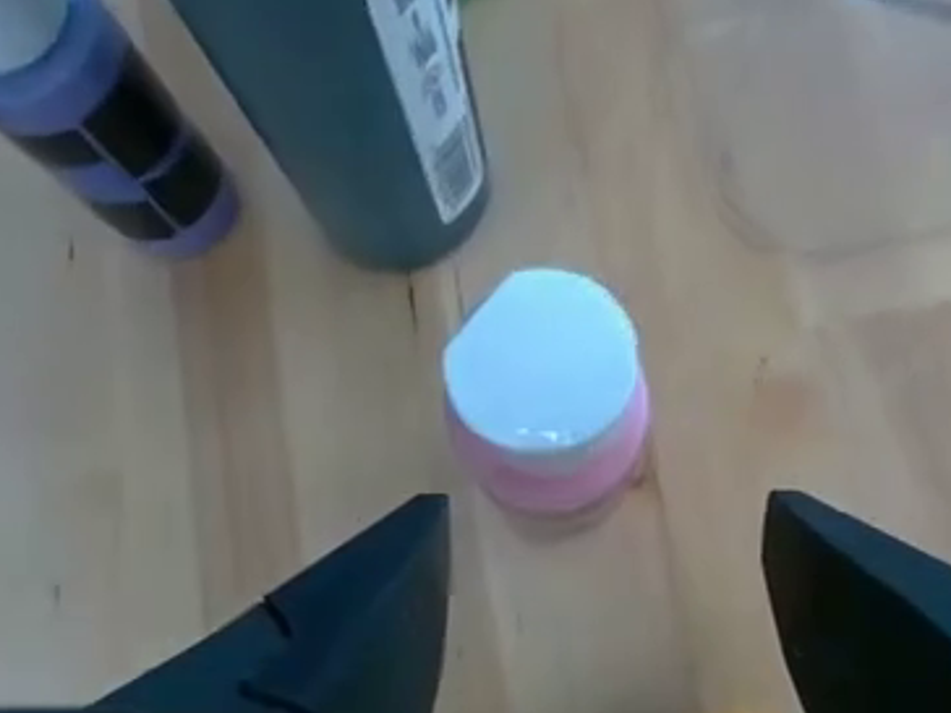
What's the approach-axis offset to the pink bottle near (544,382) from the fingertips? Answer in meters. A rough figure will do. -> 0.01 m.
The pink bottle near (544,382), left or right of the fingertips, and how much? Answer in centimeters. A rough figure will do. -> 1 cm left.
